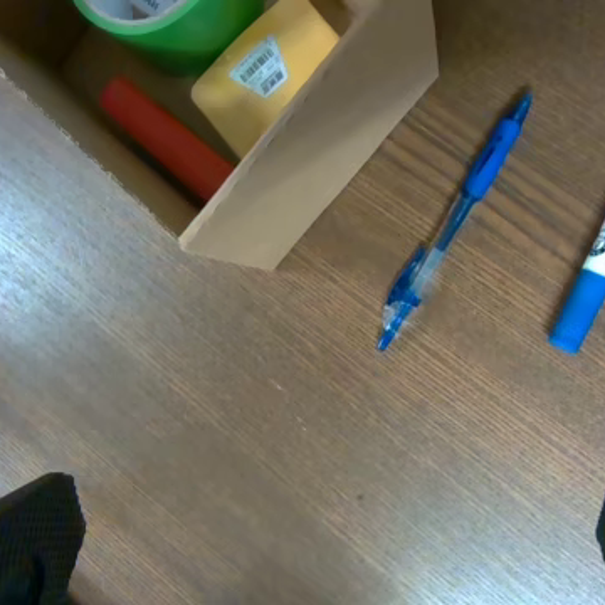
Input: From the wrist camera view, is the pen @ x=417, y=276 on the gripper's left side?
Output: no
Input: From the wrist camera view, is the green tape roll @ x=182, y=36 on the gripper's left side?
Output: yes
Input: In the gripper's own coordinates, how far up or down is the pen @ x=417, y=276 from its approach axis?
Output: down: 3.1 cm
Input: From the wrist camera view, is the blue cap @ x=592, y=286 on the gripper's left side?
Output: no
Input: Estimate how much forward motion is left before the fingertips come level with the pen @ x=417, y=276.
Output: roughly 18.2 cm
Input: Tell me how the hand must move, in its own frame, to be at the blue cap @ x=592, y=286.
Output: right: 11.4 cm, down: 2.7 cm, forward: 15.9 cm
